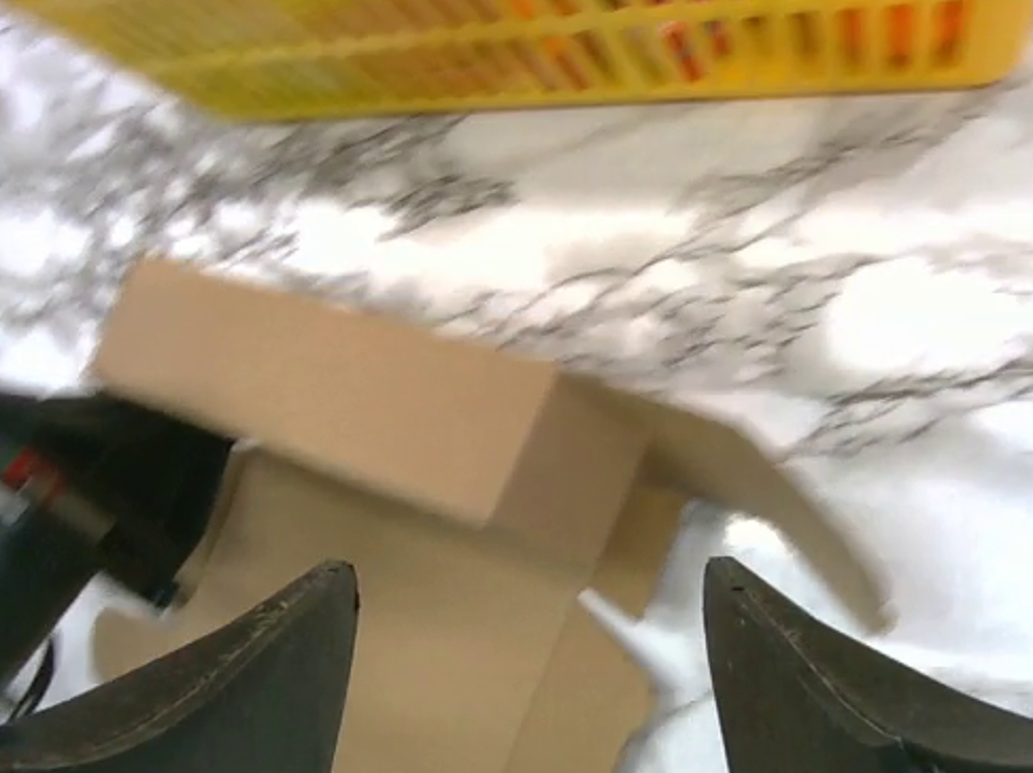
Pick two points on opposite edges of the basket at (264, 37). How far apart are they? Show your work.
Actual span ≈ 36.2 cm
Edge pixels: (71, 36), (1025, 36)
Span in pixels = 1025 - 71 = 954 px
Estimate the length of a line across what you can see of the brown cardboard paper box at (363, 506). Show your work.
Actual span ≈ 24.6 cm
Edge pixels: (117, 305), (635, 729)
Span in pixels = √((635 - 117)² + (729 - 305)²) = 669 px
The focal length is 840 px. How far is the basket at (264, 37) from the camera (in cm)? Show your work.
Depth = focal length × actual span / span in pixels = 840 × 36.2 / 954 = 31.9 cm
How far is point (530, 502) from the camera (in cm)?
23.2
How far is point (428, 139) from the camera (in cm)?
38.4
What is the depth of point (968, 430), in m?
0.269
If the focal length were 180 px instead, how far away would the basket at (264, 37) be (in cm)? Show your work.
Depth = focal length × actual span / span in pixels = 180 × 36.2 / 954 = 6.8 cm
